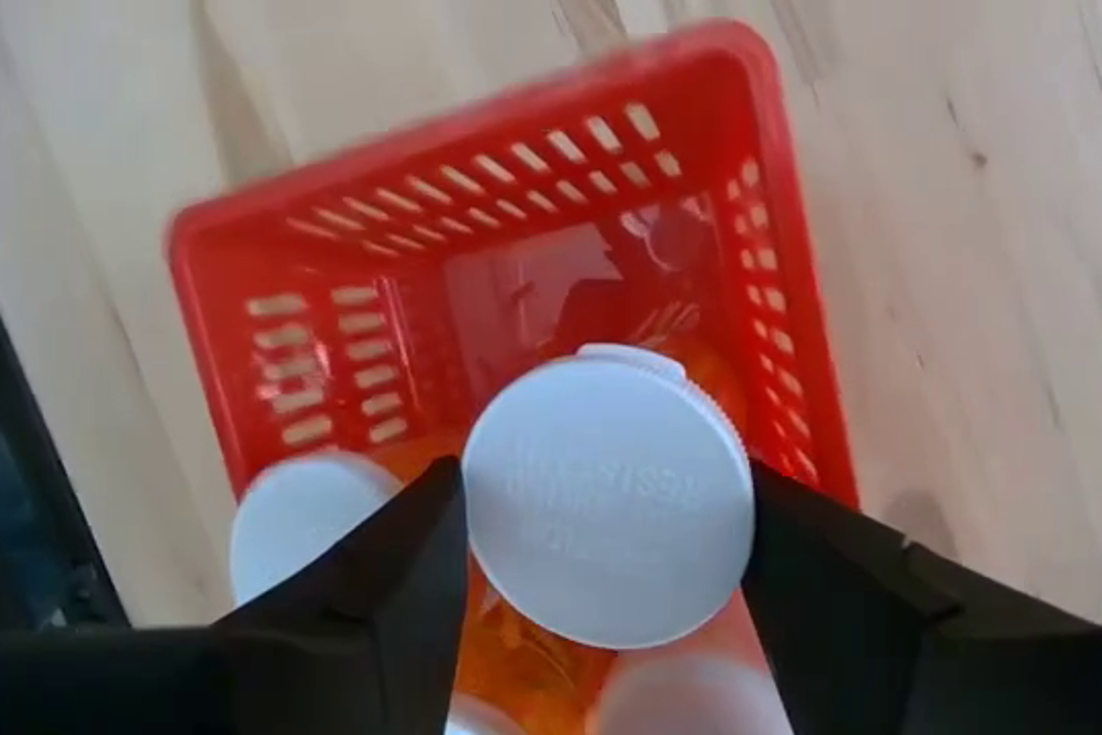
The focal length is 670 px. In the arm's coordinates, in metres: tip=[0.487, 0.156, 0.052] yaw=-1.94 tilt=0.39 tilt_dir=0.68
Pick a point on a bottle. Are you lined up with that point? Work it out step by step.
Bottle: pixel (608, 493)
Spot straight below the gripper: (611, 485)
Error right in the picture ≈ 0.004 m
Error up in the picture ≈ 0.005 m
Picture right, in the arm's axes = (cos(yaw), sin(yaw)) = (cos(-1.94), sin(-1.94)) = (-0.361, -0.933)
Picture up, in the arm's axes = (-sin(yaw), cos(yaw)) = (0.933, -0.361)
Move = error right × picture right + error up × picture up = 0.004 × (-0.361, -0.933) + 0.005 × (0.933, -0.361) = (0.003, -0.006) m
New position = tip + move = (0.487, 0.156) + (0.003, -0.006) = (0.490, 0.150) m
Distance to move = √(0.003² + (-0.006)²) = 0.007 m
Lined up (within 0.02 m)? 0.007 < 0.02, so yes
